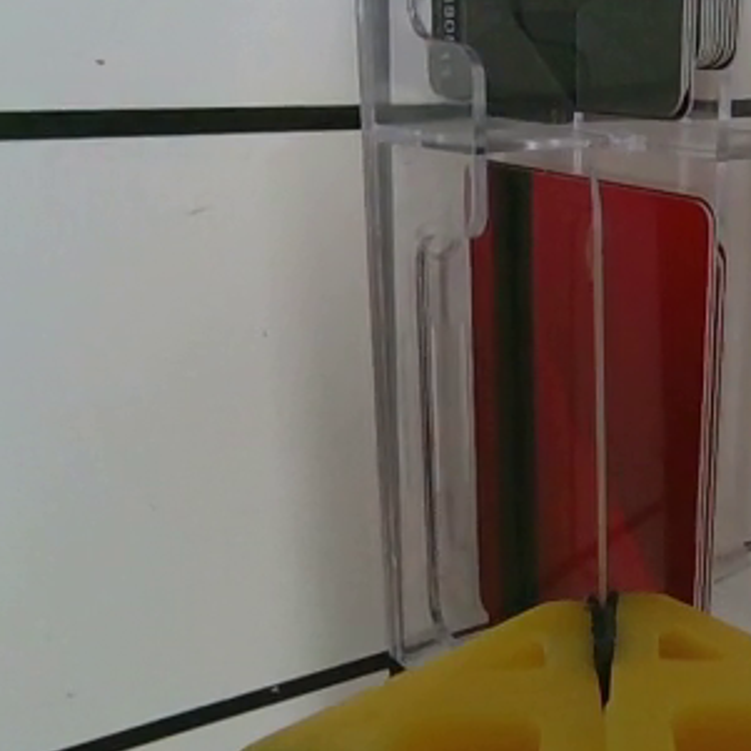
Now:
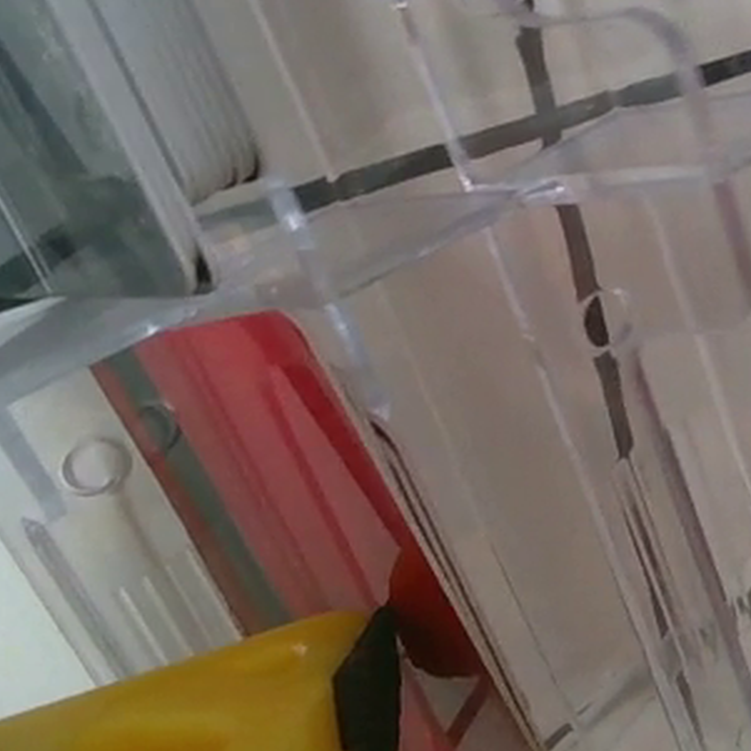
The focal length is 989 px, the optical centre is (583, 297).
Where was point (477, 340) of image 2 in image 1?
[747, 244]
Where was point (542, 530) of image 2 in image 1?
[745, 397]
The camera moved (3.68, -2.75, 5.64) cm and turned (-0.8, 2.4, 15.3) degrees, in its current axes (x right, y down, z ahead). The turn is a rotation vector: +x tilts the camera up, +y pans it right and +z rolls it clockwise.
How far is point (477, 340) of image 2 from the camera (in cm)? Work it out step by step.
Match in image 1: (747, 244)
Lens distortion: small
Corrected for the turn = (747, 244) rotated by (0.8, -2.4, -15.3) degrees = (684, 195)
Shift in x = 684 - 477 = 207 px
Pixels from centre = 684 - 583 = 101 px
Depth = (focal length * move right - pixels from centre * move ahead) / shift = (989 * 3.68 - 101 * 5.64) / 207 = (3639.52 - 569.64) / 207 = 3069.88 / 207 = 14.8 cm
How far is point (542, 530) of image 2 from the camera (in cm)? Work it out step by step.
Match in image 1: (745, 397)
Lens distortion: small
Corrected for the turn = (745, 397) rotated by (0.8, -2.4, -15.3) degrees = (722, 342)
Shift in y = 342 - 530 = -188 px
Pixels from centre = 342 - 297 = 45 px
Depth = (focal length * move down - pixels from centre * move ahead) / shift = (989 * (-2.75) - 45 * 5.64) / (-188) = (-2719.75 - 253.8) / (-188) = -2973.55 / (-188) = 15.8 cm
